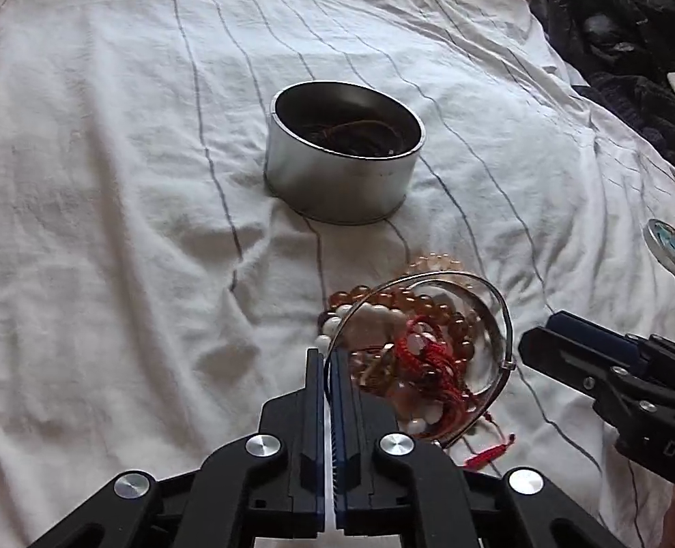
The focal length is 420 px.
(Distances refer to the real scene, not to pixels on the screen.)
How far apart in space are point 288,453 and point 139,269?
0.408 feet

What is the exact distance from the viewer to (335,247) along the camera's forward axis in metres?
0.228

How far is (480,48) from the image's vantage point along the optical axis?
60.6 centimetres

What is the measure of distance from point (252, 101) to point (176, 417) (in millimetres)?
257

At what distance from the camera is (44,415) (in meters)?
0.122

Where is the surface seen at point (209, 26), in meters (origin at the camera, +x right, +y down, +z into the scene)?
(-0.139, -0.272, 0.392)

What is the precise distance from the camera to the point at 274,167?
24.9 centimetres

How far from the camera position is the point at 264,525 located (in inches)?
2.58

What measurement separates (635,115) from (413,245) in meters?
0.678

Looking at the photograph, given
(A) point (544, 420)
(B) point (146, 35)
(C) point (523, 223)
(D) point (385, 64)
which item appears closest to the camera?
(A) point (544, 420)

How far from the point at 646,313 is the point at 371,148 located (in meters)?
0.249

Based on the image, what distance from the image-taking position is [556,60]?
27.57 inches

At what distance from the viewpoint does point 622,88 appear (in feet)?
2.023

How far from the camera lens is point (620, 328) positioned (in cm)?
25.7

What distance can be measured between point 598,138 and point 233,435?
617mm

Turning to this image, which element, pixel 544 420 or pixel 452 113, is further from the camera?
pixel 452 113

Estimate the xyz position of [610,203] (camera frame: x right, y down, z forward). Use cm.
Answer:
(28.5, -7.0, 36.8)

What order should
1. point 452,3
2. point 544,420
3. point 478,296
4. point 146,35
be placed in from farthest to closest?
point 452,3 → point 146,35 → point 478,296 → point 544,420

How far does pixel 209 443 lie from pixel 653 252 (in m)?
0.423

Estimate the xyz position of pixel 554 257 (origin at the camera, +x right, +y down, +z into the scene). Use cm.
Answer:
(16.3, -1.1, 28.7)

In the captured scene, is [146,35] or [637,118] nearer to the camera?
[146,35]

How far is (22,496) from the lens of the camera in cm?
10.0

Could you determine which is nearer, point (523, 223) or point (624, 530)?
point (624, 530)
